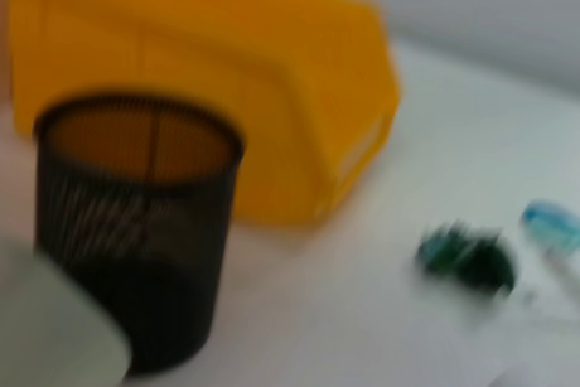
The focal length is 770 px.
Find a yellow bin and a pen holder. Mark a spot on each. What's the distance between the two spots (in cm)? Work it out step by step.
Yellow bin: pixel (204, 42), depth: about 39.9 cm
Pen holder: pixel (136, 219), depth: about 29.3 cm
Gap in the image plane: about 8.4 cm
Depth gap = 39.9 - 29.3 = 10.6 cm
Distance = sqrt(gap in the image plane^2 + depth gap^2) = sqrt(8.4^2 + 10.6^2) = 13.5 cm
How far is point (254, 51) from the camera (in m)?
0.39
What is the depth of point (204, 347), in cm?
35.7
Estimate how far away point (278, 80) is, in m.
0.40
